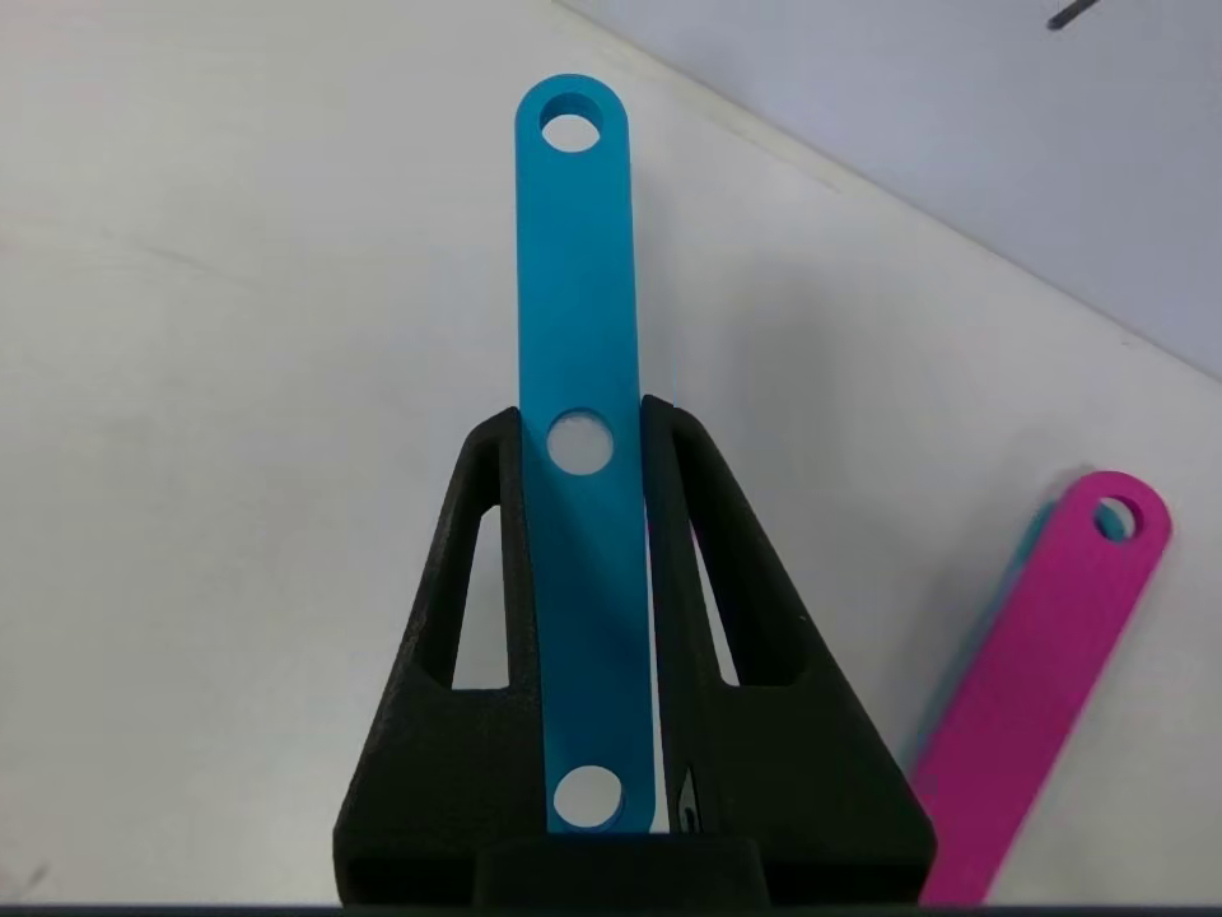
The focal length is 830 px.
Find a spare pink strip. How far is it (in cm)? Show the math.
Pixel: (1045, 661)
Opposite edges: (973, 660), (1080, 715)
Size in pixels = sqrt((1080 - 973)^2 + (715 - 660)^2) = 120 px
Physical size: about 2.2 cm
Distance from the camera = focal length * physical size / size in pixels = 830 * 2.2 / 120 = 15.2 cm
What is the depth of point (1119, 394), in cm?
17.7
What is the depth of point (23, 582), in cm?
17.8
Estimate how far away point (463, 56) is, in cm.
20.0
